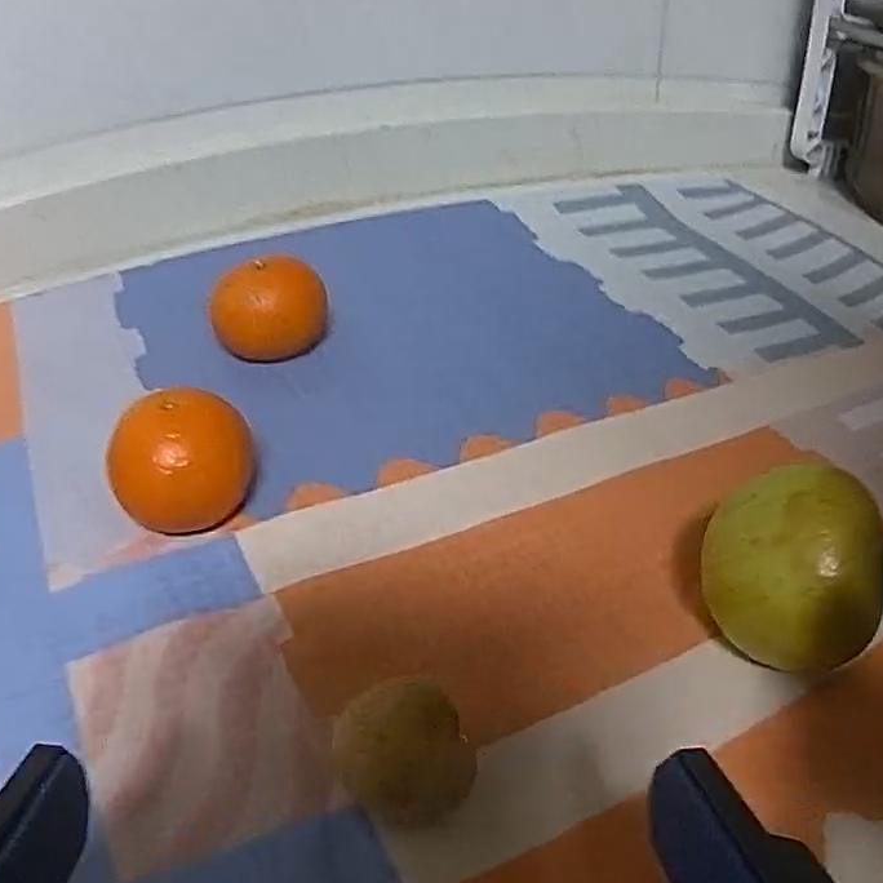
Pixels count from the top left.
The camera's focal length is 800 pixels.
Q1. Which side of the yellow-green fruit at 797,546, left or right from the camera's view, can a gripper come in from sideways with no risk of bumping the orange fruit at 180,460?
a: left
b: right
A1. b

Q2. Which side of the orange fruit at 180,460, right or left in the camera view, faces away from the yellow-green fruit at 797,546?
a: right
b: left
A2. b

